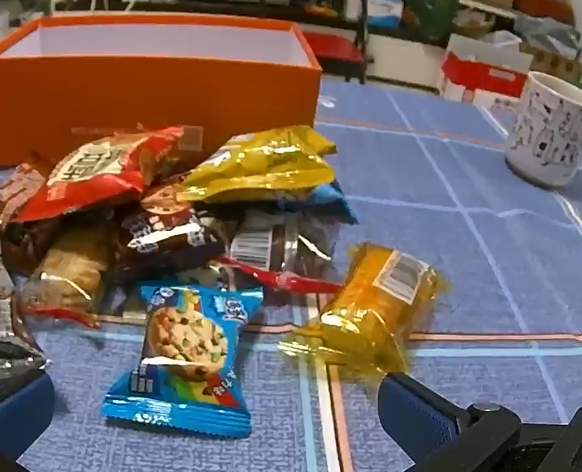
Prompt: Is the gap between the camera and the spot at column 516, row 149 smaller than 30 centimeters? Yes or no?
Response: No

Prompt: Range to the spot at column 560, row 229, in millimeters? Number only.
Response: 448

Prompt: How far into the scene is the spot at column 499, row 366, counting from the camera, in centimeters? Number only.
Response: 29.3

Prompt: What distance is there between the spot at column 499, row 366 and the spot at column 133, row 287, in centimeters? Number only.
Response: 23.6

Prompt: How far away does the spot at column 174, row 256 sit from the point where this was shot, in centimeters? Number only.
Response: 27.5

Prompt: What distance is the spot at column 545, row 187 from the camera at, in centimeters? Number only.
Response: 51.7

